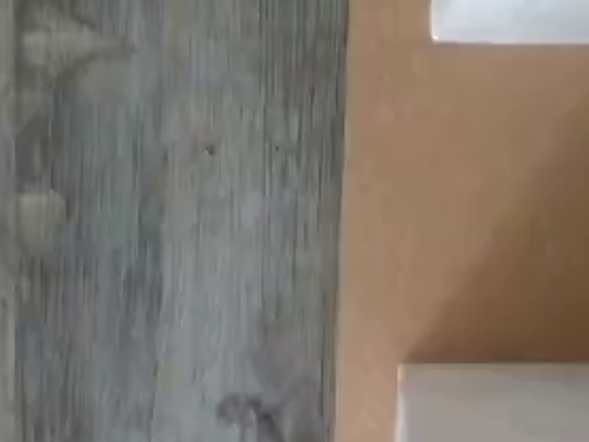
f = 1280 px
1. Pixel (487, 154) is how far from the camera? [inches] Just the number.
11.4
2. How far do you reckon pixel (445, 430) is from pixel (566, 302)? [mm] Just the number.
97
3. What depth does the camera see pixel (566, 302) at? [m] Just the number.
0.291
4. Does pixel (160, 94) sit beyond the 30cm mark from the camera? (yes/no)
Yes.
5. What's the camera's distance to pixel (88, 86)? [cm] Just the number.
36.4
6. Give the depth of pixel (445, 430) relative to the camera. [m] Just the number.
0.203
